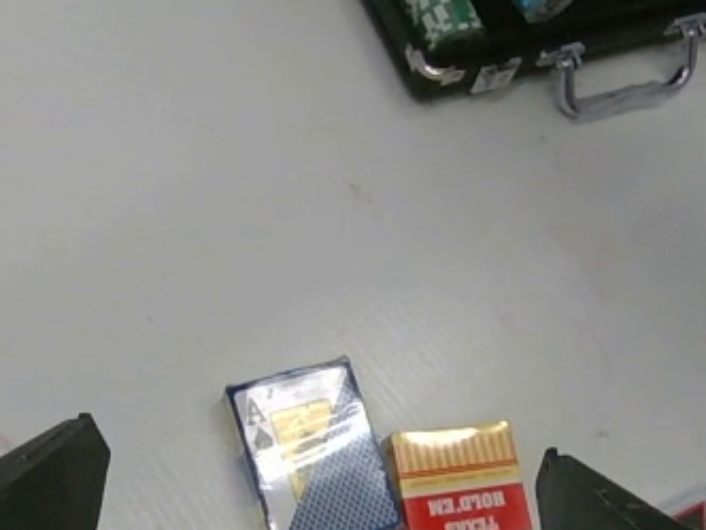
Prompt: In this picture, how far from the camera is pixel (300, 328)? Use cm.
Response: 45.1

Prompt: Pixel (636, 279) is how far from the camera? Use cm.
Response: 51.6

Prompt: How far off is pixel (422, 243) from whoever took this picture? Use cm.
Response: 49.2

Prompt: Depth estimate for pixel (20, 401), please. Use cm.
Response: 40.1

